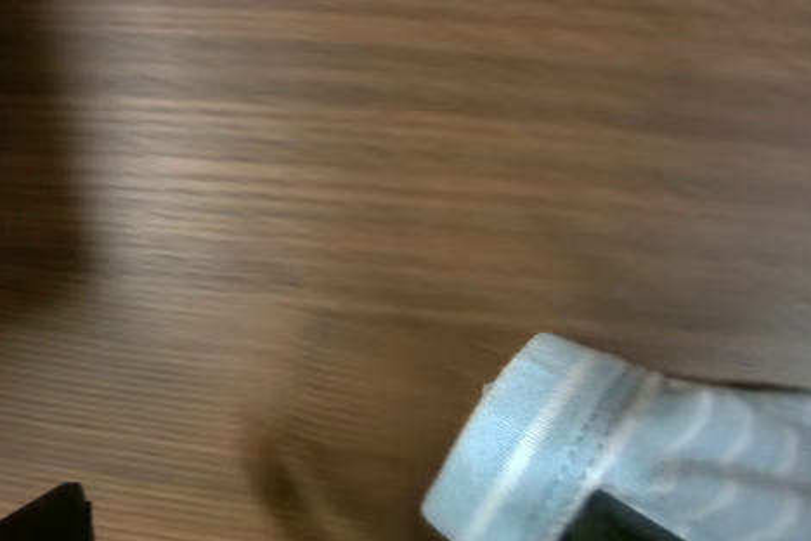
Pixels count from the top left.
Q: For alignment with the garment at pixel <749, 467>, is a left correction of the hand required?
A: no
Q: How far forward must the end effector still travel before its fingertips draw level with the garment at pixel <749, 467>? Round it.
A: ~1 inch
